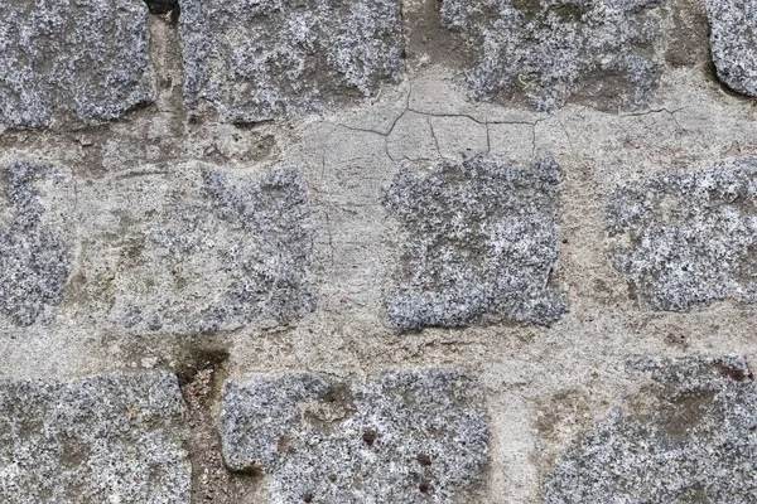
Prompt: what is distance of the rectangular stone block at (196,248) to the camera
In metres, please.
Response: 0.90 m.

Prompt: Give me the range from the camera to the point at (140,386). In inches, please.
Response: 35 in.

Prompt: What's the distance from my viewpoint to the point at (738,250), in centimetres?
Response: 89 cm.

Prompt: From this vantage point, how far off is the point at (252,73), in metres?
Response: 0.92 m.

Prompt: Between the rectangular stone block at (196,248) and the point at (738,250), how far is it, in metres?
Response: 0.33 m.

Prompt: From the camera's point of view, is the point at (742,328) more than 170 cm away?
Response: No.

